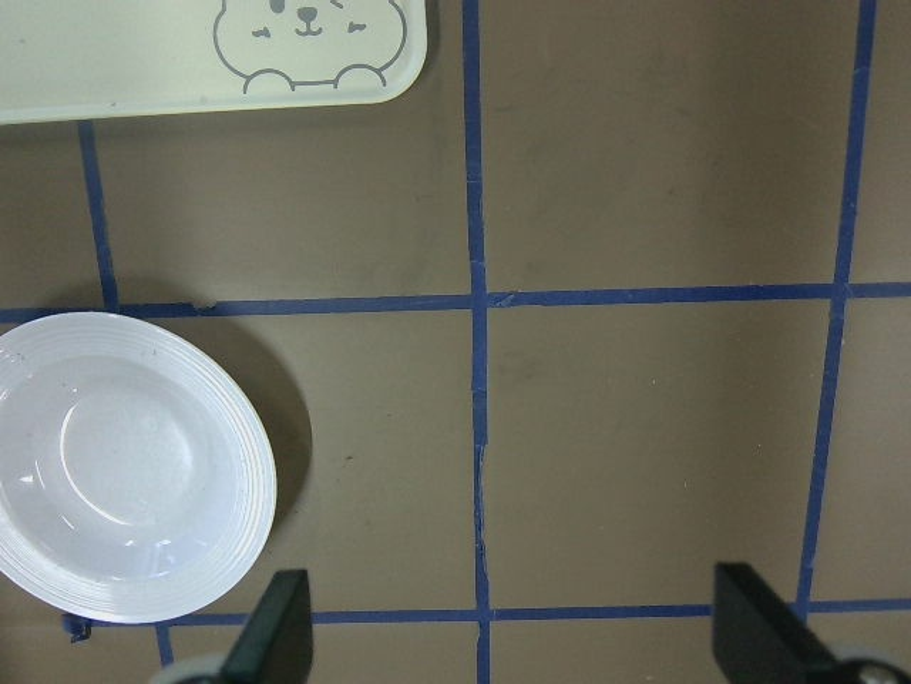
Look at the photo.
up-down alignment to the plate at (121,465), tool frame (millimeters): down by 56
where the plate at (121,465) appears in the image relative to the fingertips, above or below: above
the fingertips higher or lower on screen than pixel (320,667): higher
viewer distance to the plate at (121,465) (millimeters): 459
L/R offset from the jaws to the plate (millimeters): left by 249
